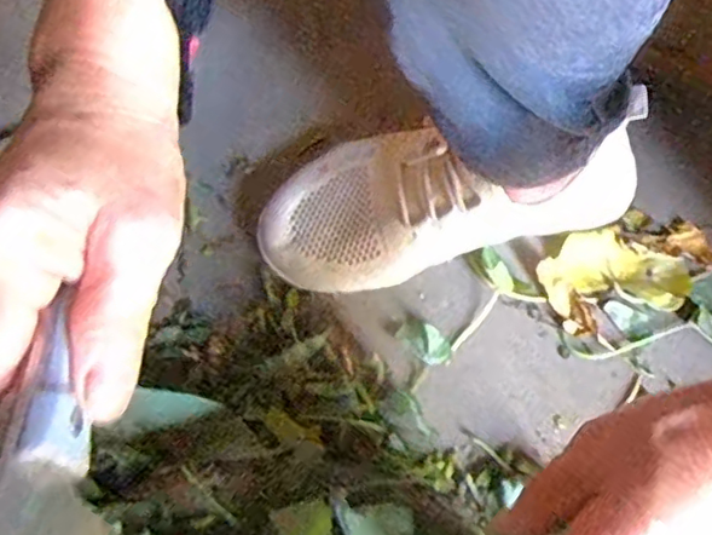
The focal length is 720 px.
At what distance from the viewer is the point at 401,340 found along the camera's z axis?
44.0 centimetres

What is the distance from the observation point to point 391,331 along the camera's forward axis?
1.454 ft

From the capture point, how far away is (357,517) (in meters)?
0.319

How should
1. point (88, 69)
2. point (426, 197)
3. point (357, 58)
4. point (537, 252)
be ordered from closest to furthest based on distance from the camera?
point (88, 69)
point (426, 197)
point (537, 252)
point (357, 58)

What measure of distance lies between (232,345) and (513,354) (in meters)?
0.170

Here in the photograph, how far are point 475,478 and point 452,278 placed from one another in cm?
12.4

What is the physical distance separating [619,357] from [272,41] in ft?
0.991

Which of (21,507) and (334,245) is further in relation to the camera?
(334,245)

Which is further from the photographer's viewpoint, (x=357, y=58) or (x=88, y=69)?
(x=357, y=58)

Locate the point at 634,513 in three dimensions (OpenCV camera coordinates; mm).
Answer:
(91, 81, 235)

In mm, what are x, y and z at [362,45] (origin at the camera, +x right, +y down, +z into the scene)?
(4, -156, 503)

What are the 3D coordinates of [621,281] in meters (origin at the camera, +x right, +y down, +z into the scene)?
(0.170, 0.009, 0.454)

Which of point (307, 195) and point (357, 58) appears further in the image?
point (357, 58)

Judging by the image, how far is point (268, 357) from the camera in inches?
16.91

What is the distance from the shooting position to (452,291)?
457 mm

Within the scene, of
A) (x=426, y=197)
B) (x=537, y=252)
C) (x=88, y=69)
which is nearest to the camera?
(x=88, y=69)

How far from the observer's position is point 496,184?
394 millimetres

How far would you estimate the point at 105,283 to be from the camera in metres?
0.223

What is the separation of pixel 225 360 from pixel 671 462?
264mm

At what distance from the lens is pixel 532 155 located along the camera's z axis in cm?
36.2

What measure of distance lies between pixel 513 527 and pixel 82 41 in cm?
23.4

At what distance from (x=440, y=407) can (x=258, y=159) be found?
0.206m

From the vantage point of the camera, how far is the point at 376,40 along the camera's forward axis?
1.650 ft
